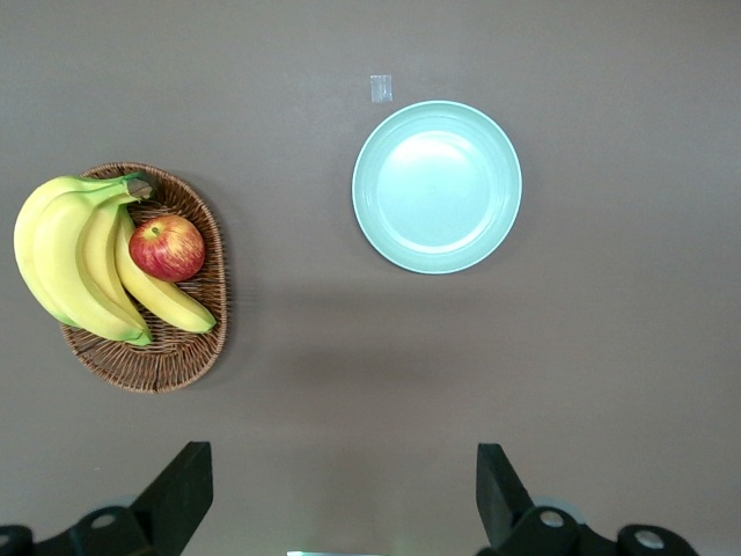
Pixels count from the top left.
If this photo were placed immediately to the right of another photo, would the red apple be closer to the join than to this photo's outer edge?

yes

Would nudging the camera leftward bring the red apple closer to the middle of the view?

yes

